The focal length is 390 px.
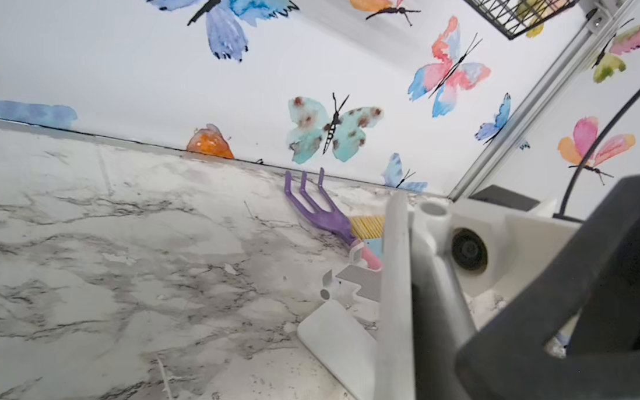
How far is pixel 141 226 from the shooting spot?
36.0cm

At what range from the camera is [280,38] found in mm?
466

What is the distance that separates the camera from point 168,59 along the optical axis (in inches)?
16.98

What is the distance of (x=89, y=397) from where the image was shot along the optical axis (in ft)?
0.800

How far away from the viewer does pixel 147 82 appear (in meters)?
0.436

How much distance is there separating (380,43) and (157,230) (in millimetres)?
341

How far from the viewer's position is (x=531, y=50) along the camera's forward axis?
2.130 feet

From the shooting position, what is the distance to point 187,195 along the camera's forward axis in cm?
41.5

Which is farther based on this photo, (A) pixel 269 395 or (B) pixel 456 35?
(B) pixel 456 35

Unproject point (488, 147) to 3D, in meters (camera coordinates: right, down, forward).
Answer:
(0.345, -0.098, 0.775)

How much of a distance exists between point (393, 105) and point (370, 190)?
0.406ft

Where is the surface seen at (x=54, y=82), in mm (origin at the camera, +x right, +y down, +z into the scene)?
(-227, -91, 404)

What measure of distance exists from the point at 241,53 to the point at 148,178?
15.6 cm

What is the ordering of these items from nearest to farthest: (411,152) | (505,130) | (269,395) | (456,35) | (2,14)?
(269,395) → (2,14) → (456,35) → (411,152) → (505,130)

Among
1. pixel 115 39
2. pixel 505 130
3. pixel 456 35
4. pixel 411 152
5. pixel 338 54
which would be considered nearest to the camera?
pixel 115 39

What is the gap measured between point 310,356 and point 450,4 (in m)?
0.450

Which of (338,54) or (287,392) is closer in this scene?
(287,392)

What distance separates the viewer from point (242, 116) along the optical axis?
1.653 feet

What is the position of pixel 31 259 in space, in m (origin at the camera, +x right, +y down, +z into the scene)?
(-0.191, 0.041, 0.296)

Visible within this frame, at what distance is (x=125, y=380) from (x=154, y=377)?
0.055 ft

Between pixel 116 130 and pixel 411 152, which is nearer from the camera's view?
pixel 116 130

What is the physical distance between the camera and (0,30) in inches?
14.49

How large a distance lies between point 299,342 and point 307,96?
0.299 meters
